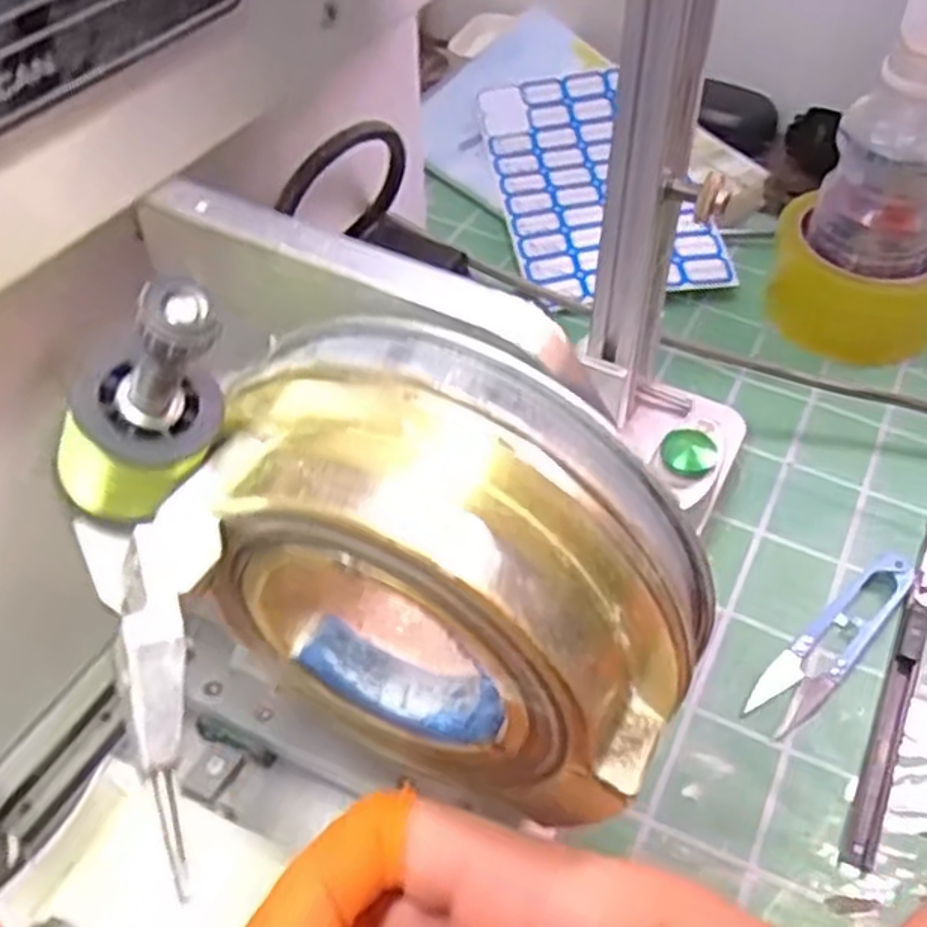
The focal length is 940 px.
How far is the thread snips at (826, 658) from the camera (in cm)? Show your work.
Edges: (889, 554), (746, 716)
Physical span ≈ 8.8 cm
Span in pixels = sqrt((889 - 746)^2 + (716 - 554)^2) = 216 px
Distance = focal length * physical span / span in pixels = 940 * 8.8 / 216 = 38.3 cm
